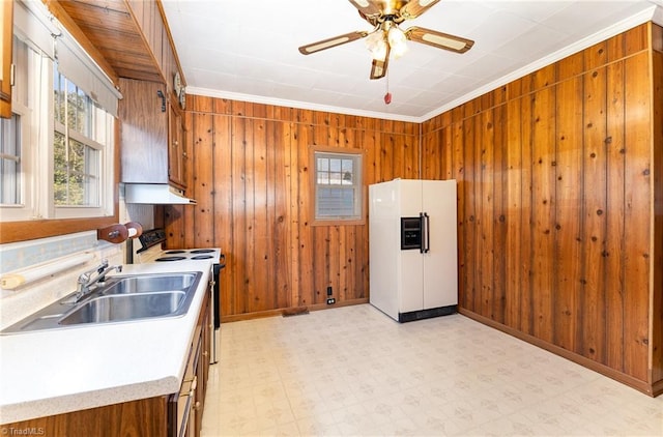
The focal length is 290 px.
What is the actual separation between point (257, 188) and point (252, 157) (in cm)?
39

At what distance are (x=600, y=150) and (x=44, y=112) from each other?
12.0 ft

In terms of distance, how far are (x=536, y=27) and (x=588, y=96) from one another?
2.43ft

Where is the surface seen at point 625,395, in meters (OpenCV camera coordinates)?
(2.12, 1.27, 2.07)

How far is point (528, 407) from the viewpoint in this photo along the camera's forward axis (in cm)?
195

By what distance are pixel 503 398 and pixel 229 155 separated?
139 inches

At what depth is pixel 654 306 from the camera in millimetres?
2066

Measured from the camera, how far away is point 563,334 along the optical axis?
2.58 m

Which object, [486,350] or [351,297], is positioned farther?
[351,297]

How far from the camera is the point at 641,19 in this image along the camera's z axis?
82.1 inches

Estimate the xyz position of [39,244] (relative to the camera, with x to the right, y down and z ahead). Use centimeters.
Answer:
(-128, 12, 126)

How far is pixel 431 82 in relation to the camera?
3.21 metres

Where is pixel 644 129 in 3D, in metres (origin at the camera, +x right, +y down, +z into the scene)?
(2.26, -0.64, 2.07)

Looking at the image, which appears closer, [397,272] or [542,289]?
[542,289]

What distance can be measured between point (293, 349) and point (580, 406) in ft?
7.30

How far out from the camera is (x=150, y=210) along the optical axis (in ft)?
9.56

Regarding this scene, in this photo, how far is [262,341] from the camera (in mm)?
2951

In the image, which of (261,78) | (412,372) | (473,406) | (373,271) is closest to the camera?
(473,406)

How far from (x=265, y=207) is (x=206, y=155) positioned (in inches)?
36.1

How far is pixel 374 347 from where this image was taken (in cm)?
283

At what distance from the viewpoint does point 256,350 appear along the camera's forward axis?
108 inches

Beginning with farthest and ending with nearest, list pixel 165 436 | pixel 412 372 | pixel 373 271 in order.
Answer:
pixel 373 271 > pixel 412 372 > pixel 165 436

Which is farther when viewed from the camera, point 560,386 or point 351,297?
point 351,297
